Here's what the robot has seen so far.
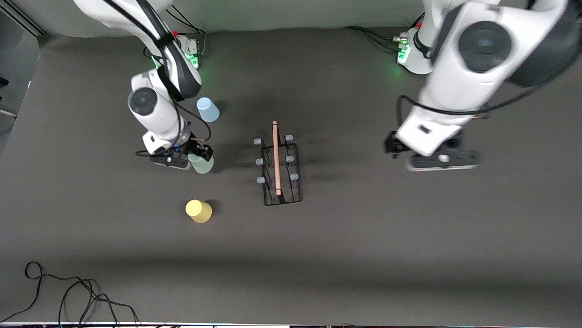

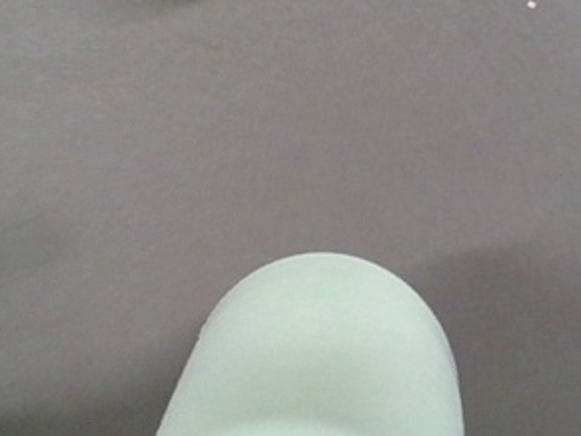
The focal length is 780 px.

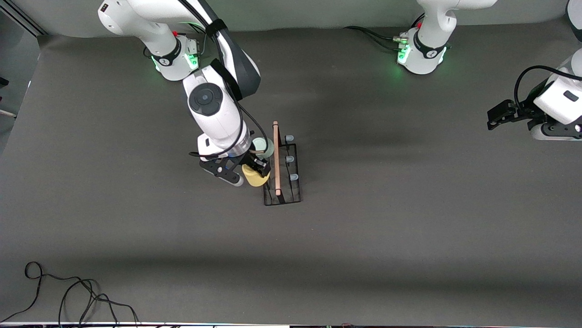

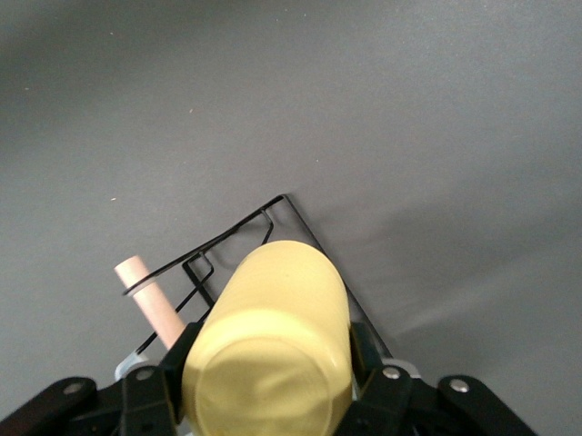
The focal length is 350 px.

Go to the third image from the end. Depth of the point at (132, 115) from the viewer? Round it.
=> 27 centimetres
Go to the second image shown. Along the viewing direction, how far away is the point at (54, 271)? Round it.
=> 28 centimetres
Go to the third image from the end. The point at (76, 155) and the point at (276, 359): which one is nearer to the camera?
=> the point at (276, 359)
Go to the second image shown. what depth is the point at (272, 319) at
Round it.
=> 17 centimetres
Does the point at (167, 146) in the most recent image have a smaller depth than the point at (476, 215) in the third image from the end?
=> no
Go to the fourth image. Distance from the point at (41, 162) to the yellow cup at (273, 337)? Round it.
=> 39 centimetres
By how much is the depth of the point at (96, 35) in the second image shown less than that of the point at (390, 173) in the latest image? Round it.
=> 7 centimetres
